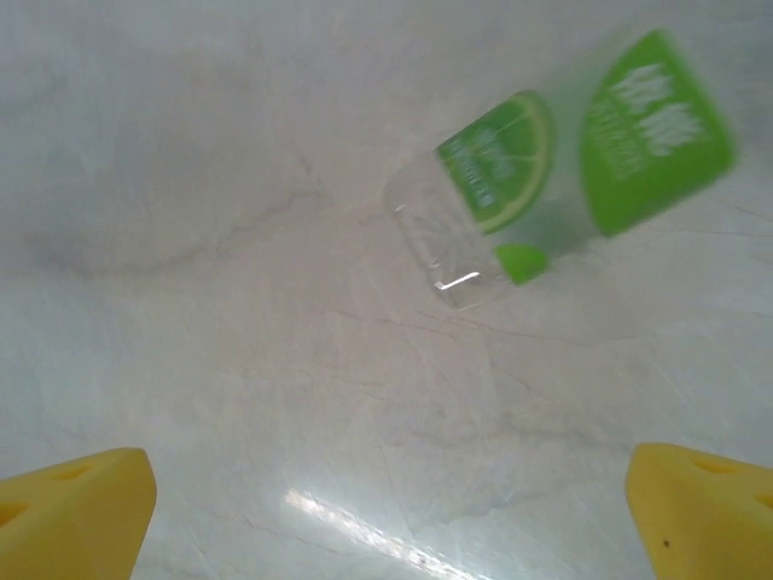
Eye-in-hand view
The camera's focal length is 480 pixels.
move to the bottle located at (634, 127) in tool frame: Right by 7.0 centimeters, up by 5.5 centimeters and forward by 7.2 centimeters
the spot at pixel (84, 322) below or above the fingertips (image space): Above
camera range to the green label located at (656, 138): 13.1 centimeters
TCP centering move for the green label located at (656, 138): Right by 7.5 centimeters and up by 5.3 centimeters
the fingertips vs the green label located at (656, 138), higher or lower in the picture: Lower
